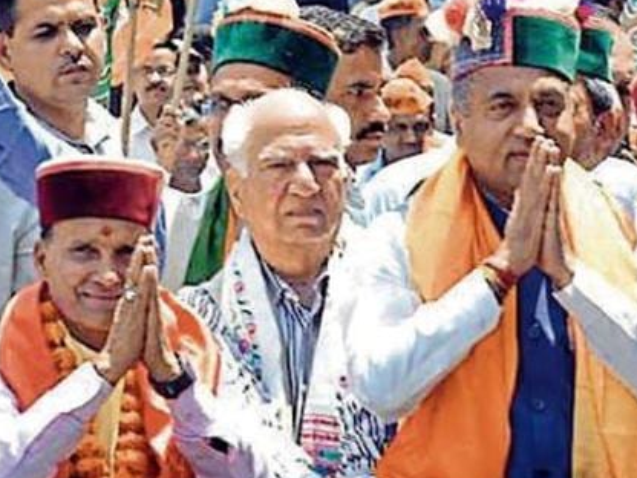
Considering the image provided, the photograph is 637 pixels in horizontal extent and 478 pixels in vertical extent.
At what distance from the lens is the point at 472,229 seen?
619 cm

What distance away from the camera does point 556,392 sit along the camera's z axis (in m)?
6.14

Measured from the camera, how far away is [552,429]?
20.0 feet

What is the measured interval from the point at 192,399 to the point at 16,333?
399 millimetres

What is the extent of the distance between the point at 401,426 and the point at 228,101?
1419mm

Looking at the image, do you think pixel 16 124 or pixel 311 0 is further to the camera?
pixel 311 0

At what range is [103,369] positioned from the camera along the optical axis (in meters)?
5.88

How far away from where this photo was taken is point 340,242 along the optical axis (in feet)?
22.0

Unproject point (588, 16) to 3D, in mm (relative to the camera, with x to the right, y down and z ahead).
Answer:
(616, -508, 6837)

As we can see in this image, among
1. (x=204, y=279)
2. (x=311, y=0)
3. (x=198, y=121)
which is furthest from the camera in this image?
(x=311, y=0)

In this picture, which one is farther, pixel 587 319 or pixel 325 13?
pixel 325 13

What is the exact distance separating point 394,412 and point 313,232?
0.58 m

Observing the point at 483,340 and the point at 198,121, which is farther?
the point at 198,121

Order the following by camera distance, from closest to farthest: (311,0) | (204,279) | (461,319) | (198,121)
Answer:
(461,319) < (204,279) < (198,121) < (311,0)

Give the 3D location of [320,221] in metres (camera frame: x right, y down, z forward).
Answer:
(0.00, -0.04, 6.48)

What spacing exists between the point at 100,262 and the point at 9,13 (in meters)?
1.33

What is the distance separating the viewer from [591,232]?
20.3ft

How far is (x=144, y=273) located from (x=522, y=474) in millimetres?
879

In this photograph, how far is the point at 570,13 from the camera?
6.37 m

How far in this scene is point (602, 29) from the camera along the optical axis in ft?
24.4

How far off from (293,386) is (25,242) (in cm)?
87

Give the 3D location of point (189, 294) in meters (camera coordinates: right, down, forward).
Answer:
(-0.29, 0.12, 6.71)

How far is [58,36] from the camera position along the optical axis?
724 centimetres
